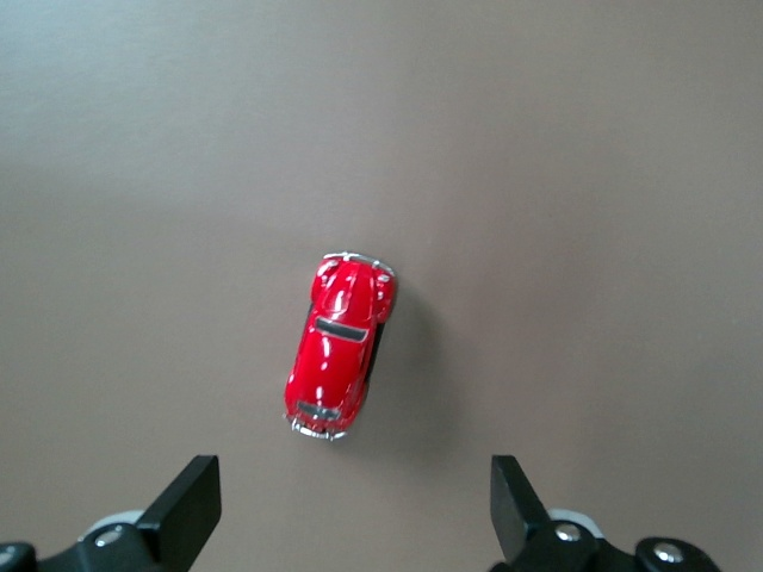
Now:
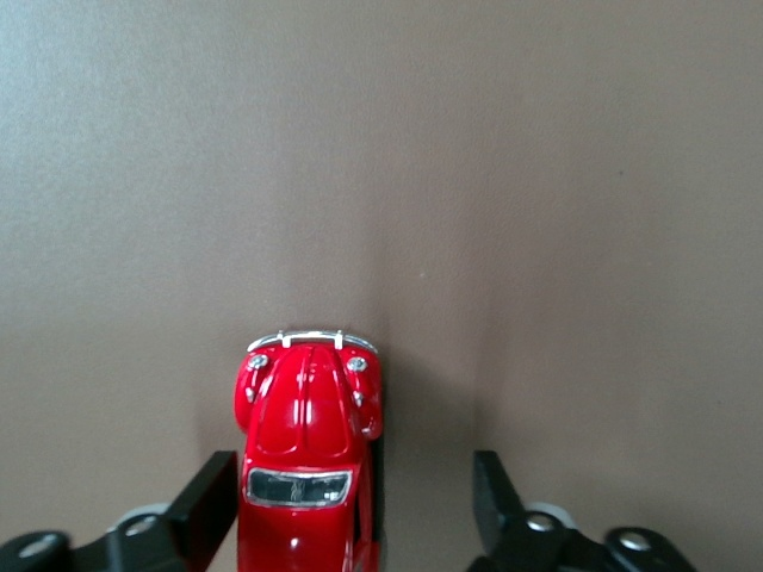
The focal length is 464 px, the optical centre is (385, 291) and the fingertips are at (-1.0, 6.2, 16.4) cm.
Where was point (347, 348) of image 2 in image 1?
[379, 270]
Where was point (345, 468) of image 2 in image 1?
[366, 327]
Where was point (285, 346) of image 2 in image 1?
[345, 259]
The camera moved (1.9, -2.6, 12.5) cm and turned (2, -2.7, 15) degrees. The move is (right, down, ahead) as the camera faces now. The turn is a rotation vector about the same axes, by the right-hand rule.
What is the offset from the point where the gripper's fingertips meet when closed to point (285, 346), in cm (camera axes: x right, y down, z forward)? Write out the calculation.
Same point in image 1: (345, 259)
Lens distortion: small
Without the rotation = (345, 259) rotated by (-2, 2.7, -15) degrees = (362, 284)
Parallax in x = 362 - 285 = 77 px
Pixels from centre = 362 - 385 = -23 px
Depth = (focal length × move right - pixels from centre × move ahead) / parallax = (464 × 1.9 - (-23) × 12.5) / 77 = (881.6 - (-287.5)) / 77 = 1169.1 / 77 = 15.2 cm
Right of the camera = (x - centre x) × depth / focal length = (285 - 385) × 15.2 / 464 = -3.3 cm
Down from the camera = (y - centre y) × depth / focal length = (346 - 291) × 15.2 / 464 = 1.8 cm
Offset = (right, down, depth) - fingertips = (-3.3, 1.8, 15.2) - (-1.0, 6.2, 16.4) = (-2.3, -4.4, -1.2) cm
Between the fingers? no
